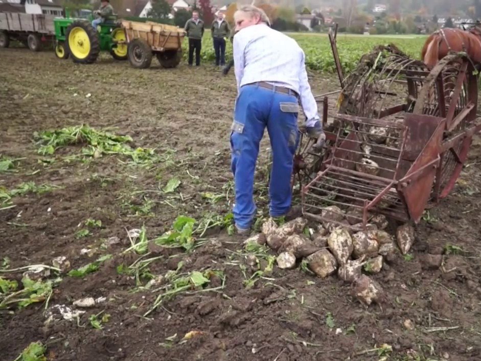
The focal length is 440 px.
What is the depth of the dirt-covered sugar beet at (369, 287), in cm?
298.2
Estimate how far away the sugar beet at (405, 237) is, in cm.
361.9
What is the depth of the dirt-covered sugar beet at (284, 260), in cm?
332.4
